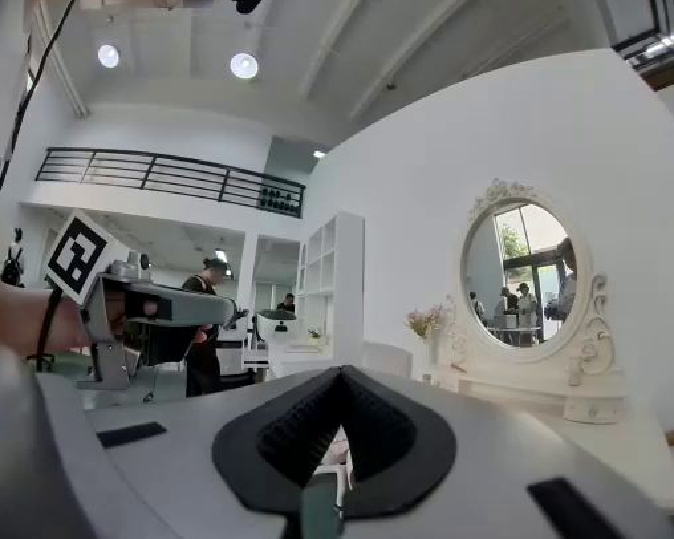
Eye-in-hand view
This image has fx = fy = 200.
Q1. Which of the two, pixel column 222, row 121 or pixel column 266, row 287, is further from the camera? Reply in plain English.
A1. Out of pixel column 222, row 121 and pixel column 266, row 287, the one further from the camera is pixel column 266, row 287.

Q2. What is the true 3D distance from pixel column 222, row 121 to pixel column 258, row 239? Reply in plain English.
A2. The Euclidean distance from pixel column 222, row 121 to pixel column 258, row 239 measures 10.0 feet.

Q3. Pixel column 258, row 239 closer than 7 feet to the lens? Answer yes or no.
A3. no

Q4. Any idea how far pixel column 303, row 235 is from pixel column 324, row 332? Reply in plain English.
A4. Between pixel column 303, row 235 and pixel column 324, row 332, the distance is 6.3 feet.

